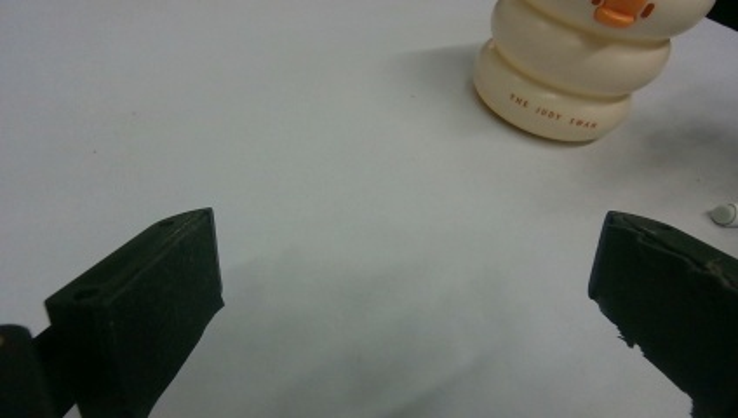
What's the distance from my viewpoint to pixel (690, 209)?
a) 61 millimeters
b) 33 millimeters
c) 115 millimeters
d) 215 millimeters
=> d
Which is farther out, pixel (295, 40) or pixel (580, 128)?
a) pixel (580, 128)
b) pixel (295, 40)
=> b
Is pixel (335, 206) less than 100 millimeters out from the lens?
a) No
b) Yes
=> a
Need depth of pixel (477, 373) from the camera.
a) 137 millimeters
b) 69 millimeters
c) 273 millimeters
=> a
If you measured from the camera, would pixel (625, 155) or pixel (14, 159) be closer?
a) pixel (14, 159)
b) pixel (625, 155)
=> a
Tell me how far it is between pixel (14, 159) and pixel (580, 128).
a) 292 millimeters
b) 477 millimeters
=> a
